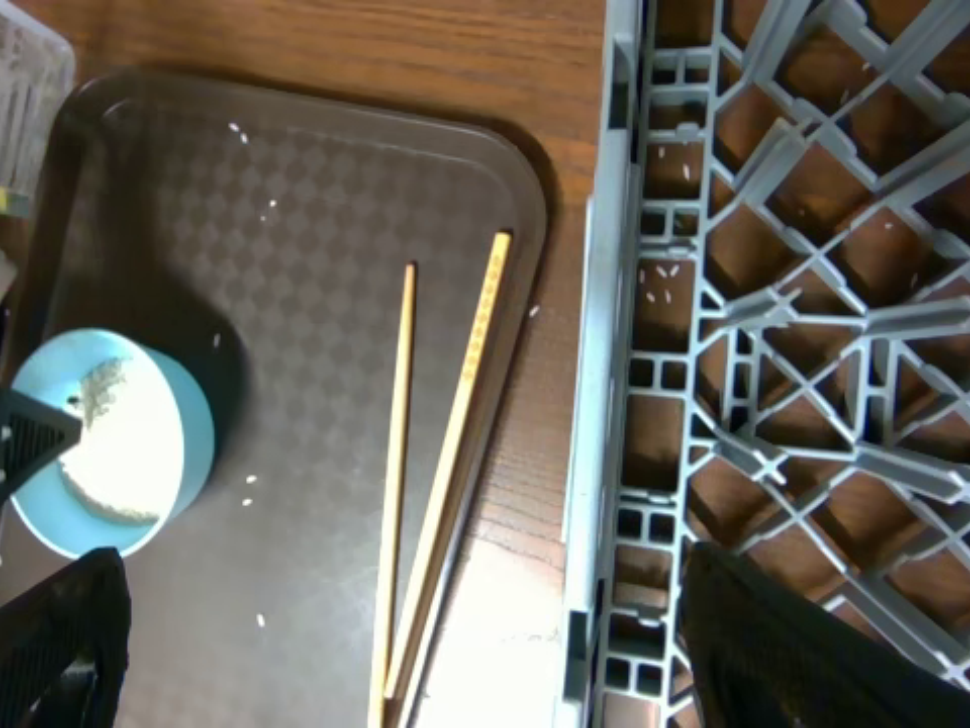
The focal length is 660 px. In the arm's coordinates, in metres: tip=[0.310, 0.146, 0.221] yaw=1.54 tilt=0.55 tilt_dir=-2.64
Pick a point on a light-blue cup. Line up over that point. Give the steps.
Light-blue cup: pixel (63, 524)
Where the gripper would land: (555, 453)
Error right in the image ≈ -0.269 m
Error up in the image ≈ -0.047 m
Image right, in the arm's axes = (cos(yaw), sin(yaw)) = (cos(1.54), sin(1.54)) = (0.031, 1.000)
Image up, in the arm's axes = (-sin(yaw), cos(yaw)) = (-1.000, 0.031)
Move = error right × image right + error up × image up = -0.269 × (0.031, 1.000) + (-0.047) × (-1.000, 0.031) = (0.039, -0.270) m
Target = tip + move = (0.310, 0.146) + (0.039, -0.270) = (0.349, -0.124) m
Distance to move = √(0.039² + (-0.270)²) = 0.273 m
Lined up already (within 0.02 m)? 0.273 ≥ 0.02, so no
